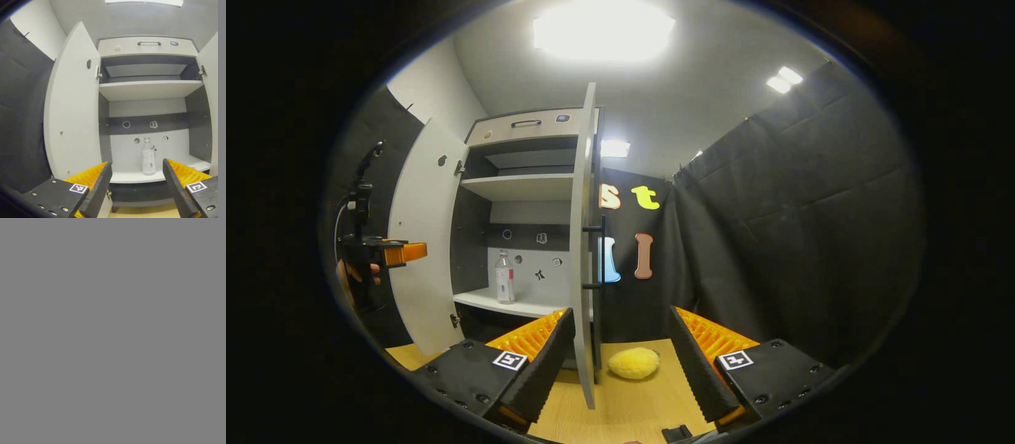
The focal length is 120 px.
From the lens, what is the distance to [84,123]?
1.144 feet

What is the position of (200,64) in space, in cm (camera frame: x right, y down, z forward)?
(42.1, -24.3, 36.8)

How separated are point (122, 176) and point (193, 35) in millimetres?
2691

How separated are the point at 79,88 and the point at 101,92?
24.1cm

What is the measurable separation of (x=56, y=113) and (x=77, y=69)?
166mm

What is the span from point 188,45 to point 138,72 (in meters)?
0.38

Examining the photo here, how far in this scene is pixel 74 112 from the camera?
297mm

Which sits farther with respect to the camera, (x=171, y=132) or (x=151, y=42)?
(x=171, y=132)

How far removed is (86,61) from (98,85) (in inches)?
5.81

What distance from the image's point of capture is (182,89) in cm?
48.6

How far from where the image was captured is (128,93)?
23.18 inches

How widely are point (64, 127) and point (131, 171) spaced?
0.44 metres

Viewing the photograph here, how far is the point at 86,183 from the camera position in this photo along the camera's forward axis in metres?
0.10

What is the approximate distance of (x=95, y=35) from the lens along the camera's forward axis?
1.91 m

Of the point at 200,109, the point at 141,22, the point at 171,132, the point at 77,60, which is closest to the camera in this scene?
the point at 77,60

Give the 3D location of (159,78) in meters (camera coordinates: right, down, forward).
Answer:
(0.328, -0.237, 0.679)

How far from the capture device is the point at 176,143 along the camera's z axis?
1.939 feet

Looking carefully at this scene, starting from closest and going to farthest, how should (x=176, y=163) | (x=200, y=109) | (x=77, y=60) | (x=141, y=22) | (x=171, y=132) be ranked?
(x=176, y=163)
(x=77, y=60)
(x=200, y=109)
(x=171, y=132)
(x=141, y=22)

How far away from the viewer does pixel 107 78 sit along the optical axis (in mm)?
682

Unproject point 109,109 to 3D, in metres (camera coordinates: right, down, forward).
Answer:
(0.002, 0.005, 0.733)

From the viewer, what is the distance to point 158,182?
0.52 metres

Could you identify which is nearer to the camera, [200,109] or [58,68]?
[58,68]

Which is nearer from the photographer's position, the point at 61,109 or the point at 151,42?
the point at 61,109
